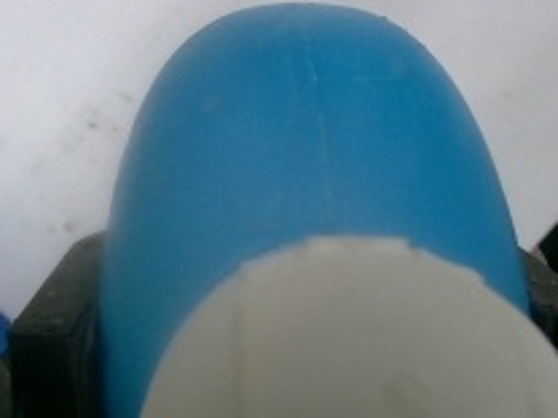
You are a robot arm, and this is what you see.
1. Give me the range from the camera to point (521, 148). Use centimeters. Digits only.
42.4
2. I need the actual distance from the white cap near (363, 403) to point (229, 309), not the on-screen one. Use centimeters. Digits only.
1.6
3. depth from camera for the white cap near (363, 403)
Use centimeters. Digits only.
5.5
